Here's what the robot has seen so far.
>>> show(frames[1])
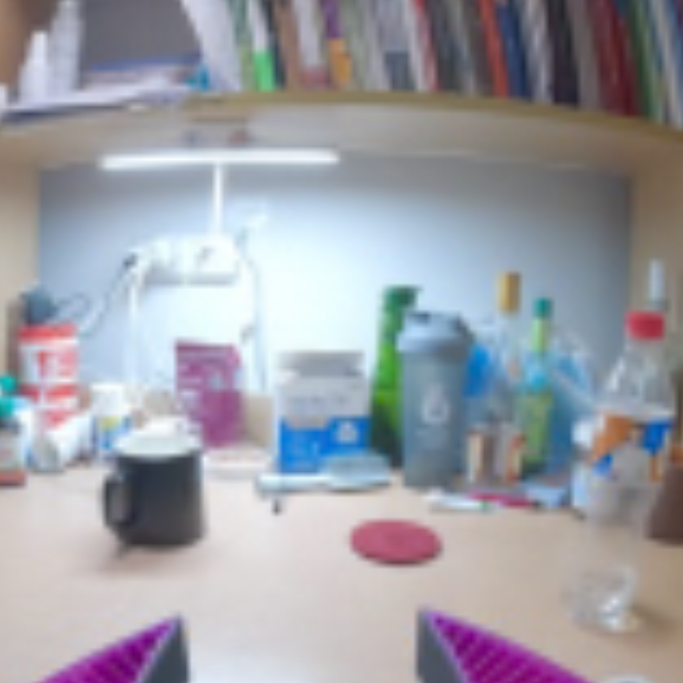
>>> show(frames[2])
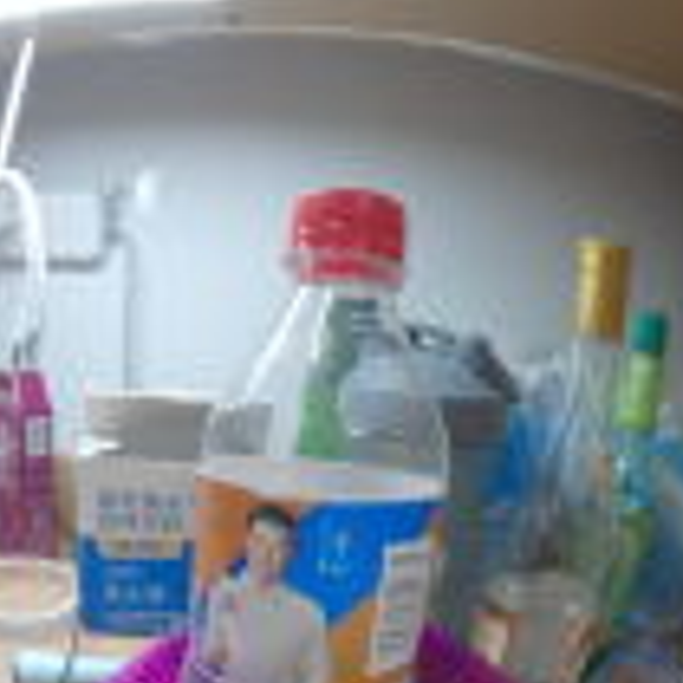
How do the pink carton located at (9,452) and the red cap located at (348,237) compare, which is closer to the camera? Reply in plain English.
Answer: Between the pink carton located at (9,452) and the red cap located at (348,237), the lens is nearest to the red cap.
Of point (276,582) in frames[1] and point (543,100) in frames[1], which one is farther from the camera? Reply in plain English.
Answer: Ranking point (543,100) in frames[1] and point (276,582) in frames[1] by depth, the farther comes out as point (543,100) in frames[1].
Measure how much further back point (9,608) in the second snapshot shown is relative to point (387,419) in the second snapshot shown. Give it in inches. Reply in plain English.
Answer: From the camera, point (9,608) in the second snapshot shown is more distant than point (387,419) in the second snapshot shown by 9.1 inches.
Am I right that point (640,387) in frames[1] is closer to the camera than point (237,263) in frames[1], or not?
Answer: yep
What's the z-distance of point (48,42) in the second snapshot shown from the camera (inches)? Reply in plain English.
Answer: The scene depth at point (48,42) in the second snapshot shown is 16.4 inches.
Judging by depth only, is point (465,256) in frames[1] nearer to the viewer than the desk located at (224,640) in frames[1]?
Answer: nope
